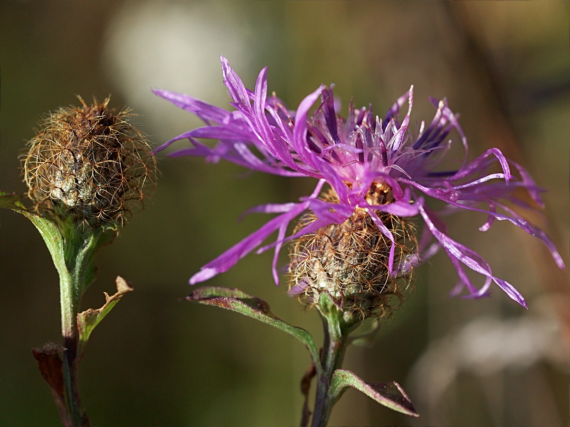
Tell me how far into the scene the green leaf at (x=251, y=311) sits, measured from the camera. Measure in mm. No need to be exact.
About 80 mm
